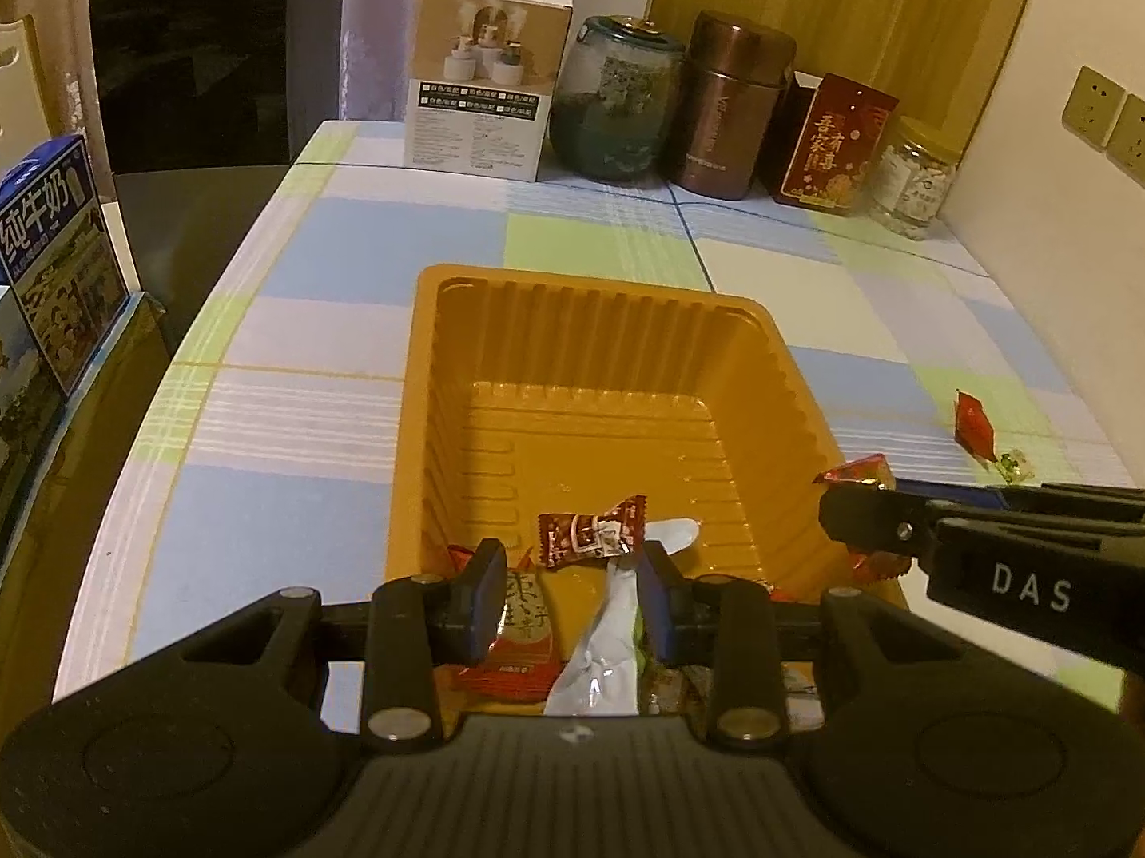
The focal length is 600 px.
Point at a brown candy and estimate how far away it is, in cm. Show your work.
Position in the image: (591, 534)
Opposite edges: (539, 545), (645, 523)
Span in pixels = √((645 − 539)² + (545 − 523)²) = 108 px
Real span ≈ 5.2 cm
Depth = focal length × real span / span in pixels = 600 × 5.2 / 108 = 28.9 cm
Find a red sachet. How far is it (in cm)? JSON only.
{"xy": [515, 642], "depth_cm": 22.1}
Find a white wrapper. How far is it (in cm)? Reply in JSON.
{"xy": [603, 662], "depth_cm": 22.6}
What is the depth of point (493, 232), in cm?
48.0
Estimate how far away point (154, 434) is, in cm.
28.2
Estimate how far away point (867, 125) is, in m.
0.56
